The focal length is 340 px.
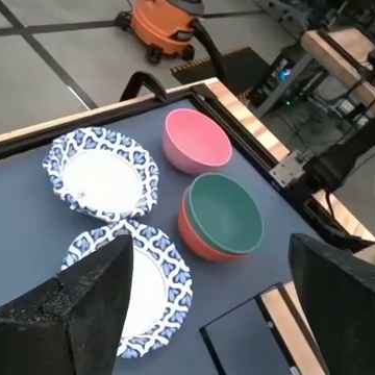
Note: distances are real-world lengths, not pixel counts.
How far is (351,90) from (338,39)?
39.8cm

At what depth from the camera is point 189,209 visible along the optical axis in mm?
539

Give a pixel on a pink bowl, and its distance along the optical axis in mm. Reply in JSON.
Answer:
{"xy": [196, 139], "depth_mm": 731}

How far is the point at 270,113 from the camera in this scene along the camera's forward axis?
2.819 m

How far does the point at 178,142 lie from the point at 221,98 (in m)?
0.332

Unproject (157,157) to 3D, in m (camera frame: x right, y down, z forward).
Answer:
(-0.061, -0.061, 0.695)

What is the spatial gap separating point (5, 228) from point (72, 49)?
6.747 feet

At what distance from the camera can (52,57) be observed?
6.748 feet

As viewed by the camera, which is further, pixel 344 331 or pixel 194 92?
pixel 194 92

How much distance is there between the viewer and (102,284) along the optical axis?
7.3cm

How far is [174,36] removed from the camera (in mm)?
2603

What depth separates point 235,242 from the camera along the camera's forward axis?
602 mm

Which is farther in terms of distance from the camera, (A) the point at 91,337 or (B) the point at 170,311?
(B) the point at 170,311

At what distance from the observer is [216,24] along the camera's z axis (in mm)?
3551

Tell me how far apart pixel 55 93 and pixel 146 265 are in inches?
65.38

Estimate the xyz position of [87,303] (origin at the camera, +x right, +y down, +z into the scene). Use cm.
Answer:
(-1.9, 2.3, 6.5)

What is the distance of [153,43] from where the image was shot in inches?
101.82

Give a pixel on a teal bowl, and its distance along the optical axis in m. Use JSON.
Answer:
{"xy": [225, 214], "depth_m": 0.630}

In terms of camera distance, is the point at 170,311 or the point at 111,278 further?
the point at 170,311
